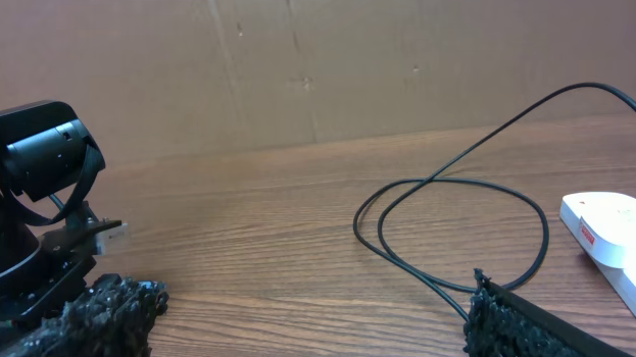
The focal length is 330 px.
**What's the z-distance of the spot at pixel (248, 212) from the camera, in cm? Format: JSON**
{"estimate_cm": 47.5}

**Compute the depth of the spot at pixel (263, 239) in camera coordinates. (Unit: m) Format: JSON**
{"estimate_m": 0.414}

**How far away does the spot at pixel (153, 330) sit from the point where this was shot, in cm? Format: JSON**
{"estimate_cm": 32.1}

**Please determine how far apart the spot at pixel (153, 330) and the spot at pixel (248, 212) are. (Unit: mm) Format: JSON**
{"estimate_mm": 194}

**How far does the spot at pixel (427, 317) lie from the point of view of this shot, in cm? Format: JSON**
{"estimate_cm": 27.7}

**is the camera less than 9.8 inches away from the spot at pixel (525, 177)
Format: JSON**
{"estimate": false}

